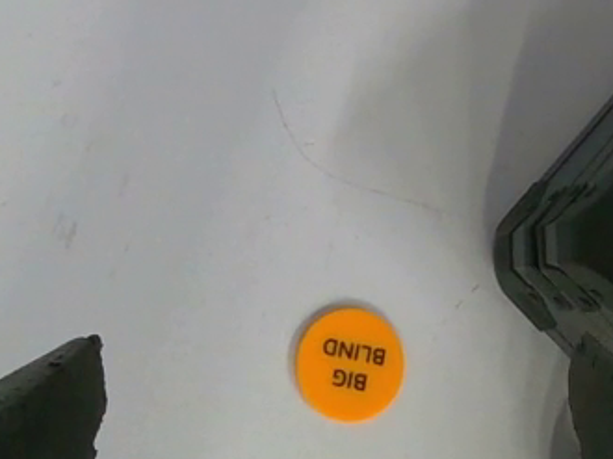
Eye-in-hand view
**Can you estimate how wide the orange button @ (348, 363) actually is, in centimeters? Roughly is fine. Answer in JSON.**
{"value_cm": 5}

